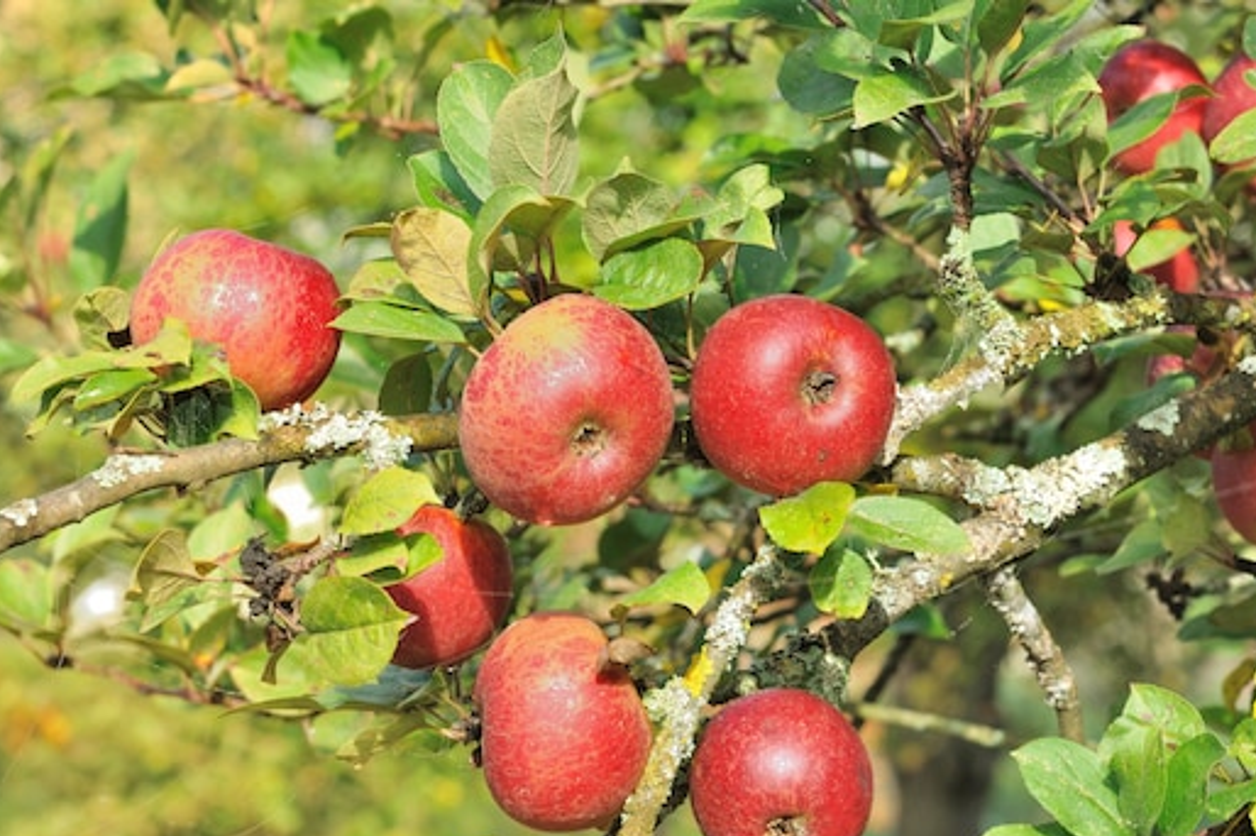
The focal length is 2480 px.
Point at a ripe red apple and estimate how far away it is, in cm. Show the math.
Position in the image: (565, 411)
Opposite edges: (509, 512), (624, 311)
Span in the image = sqrt((624 - 509)**2 + (512 - 311)**2) = 232 px
Physical span ~ 7.6 cm
Distance from the camera = focal length * physical span / span in the image = 2480 * 7.6 / 232 = 81.2 cm
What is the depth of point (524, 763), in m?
0.835
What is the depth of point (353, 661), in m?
0.816
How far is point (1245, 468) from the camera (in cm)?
103.6
